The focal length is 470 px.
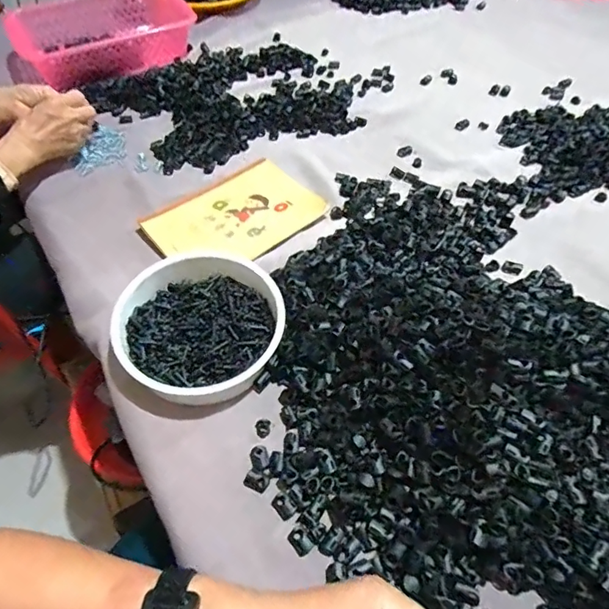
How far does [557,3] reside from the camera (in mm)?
1055

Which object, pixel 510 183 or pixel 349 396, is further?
pixel 510 183

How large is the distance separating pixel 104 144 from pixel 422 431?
0.61m

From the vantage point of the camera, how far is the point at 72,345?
2.399 feet

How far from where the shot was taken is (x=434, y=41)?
0.92 metres

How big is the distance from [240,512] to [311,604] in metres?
0.12

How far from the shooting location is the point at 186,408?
44.8cm

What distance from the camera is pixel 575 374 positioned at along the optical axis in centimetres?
44.2

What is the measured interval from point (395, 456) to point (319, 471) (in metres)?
0.07

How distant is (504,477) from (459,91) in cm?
67.2

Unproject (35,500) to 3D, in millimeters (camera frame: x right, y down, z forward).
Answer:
(-521, 376, 896)

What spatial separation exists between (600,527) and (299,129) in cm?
61.9

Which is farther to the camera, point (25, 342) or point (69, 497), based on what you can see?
point (69, 497)

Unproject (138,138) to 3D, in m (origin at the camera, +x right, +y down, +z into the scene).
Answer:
(-0.261, -0.259, 0.715)

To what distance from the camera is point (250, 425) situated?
0.44 metres

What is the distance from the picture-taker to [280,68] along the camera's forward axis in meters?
0.84

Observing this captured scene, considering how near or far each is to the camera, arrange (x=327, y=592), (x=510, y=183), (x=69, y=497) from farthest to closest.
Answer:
1. (x=69, y=497)
2. (x=510, y=183)
3. (x=327, y=592)

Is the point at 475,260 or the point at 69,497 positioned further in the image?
the point at 69,497

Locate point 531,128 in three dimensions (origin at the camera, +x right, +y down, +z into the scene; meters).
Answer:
(0.343, -0.269, 0.738)

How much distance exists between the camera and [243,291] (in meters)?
0.50

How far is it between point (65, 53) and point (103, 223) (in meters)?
0.38

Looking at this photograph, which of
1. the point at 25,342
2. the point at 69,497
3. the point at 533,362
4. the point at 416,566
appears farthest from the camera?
the point at 69,497

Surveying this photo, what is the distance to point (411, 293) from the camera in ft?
1.54
